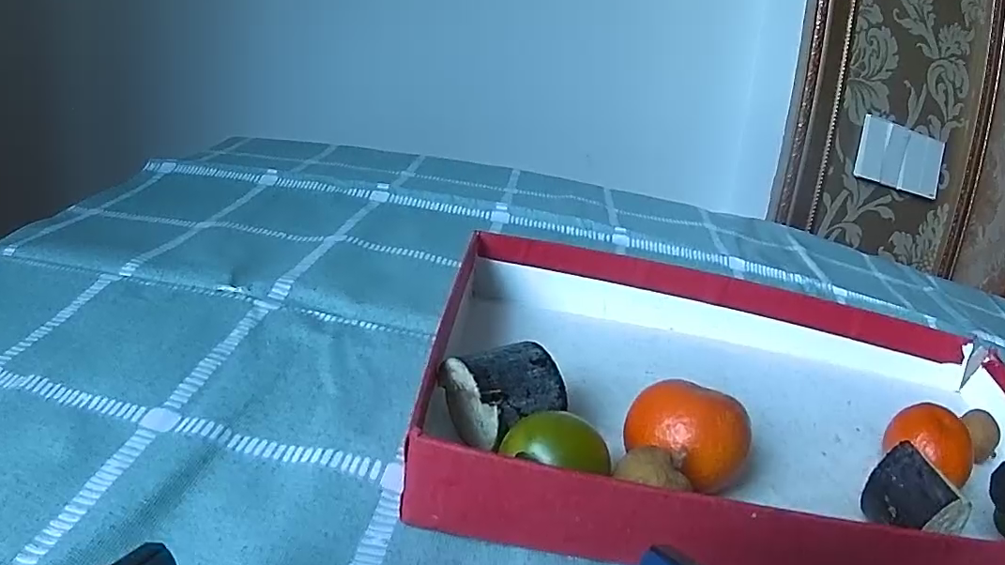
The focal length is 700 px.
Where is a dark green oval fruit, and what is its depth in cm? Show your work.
Pixel: (556, 439)
Endpoints: (509, 429), (607, 448)
Size in pixels = sqrt((607 - 509)^2 + (448 - 429)^2) = 100 px
True size: about 3.1 cm
Depth = focal length * true size / size in pixels = 700 * 3.1 / 100 = 21.7 cm
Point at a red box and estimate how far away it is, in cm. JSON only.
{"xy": [816, 372], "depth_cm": 32.5}
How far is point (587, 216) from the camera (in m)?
0.537
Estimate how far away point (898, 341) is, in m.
0.328
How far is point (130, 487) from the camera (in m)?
0.211
